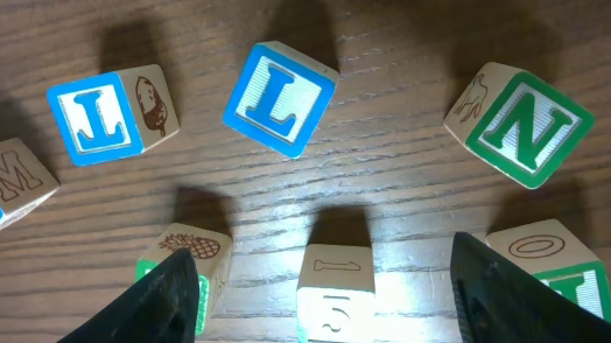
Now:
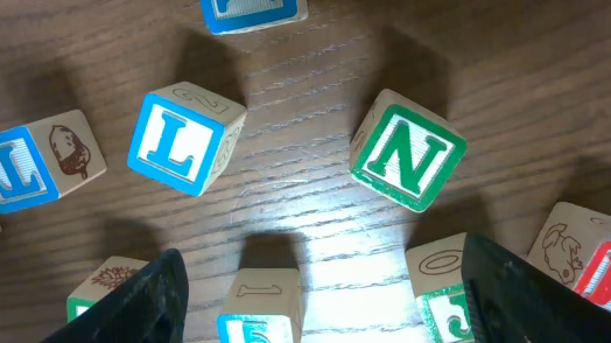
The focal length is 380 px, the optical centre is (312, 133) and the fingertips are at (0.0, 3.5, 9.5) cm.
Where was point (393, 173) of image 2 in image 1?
[510, 145]
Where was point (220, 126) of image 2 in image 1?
[331, 84]
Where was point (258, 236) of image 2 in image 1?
[332, 210]
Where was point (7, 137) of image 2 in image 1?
[96, 83]
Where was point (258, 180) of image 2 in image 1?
[341, 151]
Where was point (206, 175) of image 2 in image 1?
[309, 136]
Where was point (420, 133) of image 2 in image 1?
[545, 104]
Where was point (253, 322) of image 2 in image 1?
[334, 297]
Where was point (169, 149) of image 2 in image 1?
[270, 106]
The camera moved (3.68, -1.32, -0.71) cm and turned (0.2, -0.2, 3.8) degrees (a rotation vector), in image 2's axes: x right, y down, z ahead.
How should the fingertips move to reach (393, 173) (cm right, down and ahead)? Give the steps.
Same point in image 1: (510, 145)
Lens distortion: small
Corrected for the turn = (510, 145) rotated by (-0.2, 0.2, -3.8) degrees = (512, 133)
Disparity in x = 512 - 393 = 119 px
Pixels from centre = 512 - 312 = 200 px
Depth = (focal length × move right - pixels from centre × move ahead) / disparity = (380 × 3.68 - 200 × (-0.71)) / 119 = (1398.4 - (-142)) / 119 = 1540.4 / 119 = 12.9 cm
Right of the camera = (x - centre x) × depth / focal length = (393 - 312) × 12.9 / 380 = 2.7 cm
Down from the camera = (y - centre y) × depth / focal length = (173 - 133) × 12.9 / 380 = 1.4 cm
From the fingertips = (right, down, depth) - fingertips = (2.7, 1.4, 12.9) - (0.0, 3.5, 9.5) = (2.7, -2.1, 3.4) cm
Between the fingers? no
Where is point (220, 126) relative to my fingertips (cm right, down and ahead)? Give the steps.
Same point in image 1: (331, 84)
Lens distortion: small
Corrected for the turn = (331, 84) rotated by (-0.2, 0.2, -3.8) degrees = (329, 84)
Disparity in x = 329 - 220 = 109 px
Pixels from centre = 329 - 312 = 17 px
Depth = (focal length × move right - pixels from centre × move ahead) / disparity = (380 × 3.68 - 17 × (-0.71)) / 109 = (1398.4 - (-12.07)) / 109 = 1410.47 / 109 = 12.9 cm
Right of the camera = (x - centre x) × depth / focal length = (220 - 312) × 12.9 / 380 = -3.1 cm
Down from the camera = (y - centre y) × depth / focal length = (126 - 133) × 12.9 / 380 = -0.2 cm
From the fingertips = (right, down, depth) - fingertips = (-3.1, -0.2, 12.9) - (0.0, 3.5, 9.5) = (-3.1, -3.7, 3.4) cm
Between the fingers? no
